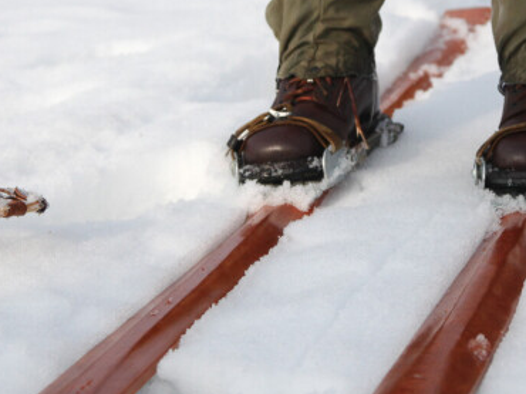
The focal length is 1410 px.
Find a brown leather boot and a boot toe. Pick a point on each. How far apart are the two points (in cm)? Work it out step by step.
Brown leather boot: at (306, 128), depth: about 162.2 cm
Boot toe: at (280, 145), depth: about 161.0 cm
Difference in the image plane: about 3.6 cm
Depth difference = 162.2 - 161.0 = 1.2 cm
Straight-line distance = sqrt(difference in the image plane^2 + depth difference^2) = sqrt(3.6^2 + 1.2^2) = 3.8 cm
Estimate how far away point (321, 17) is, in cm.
172.4
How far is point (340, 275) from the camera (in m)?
1.419
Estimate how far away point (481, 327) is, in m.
1.293
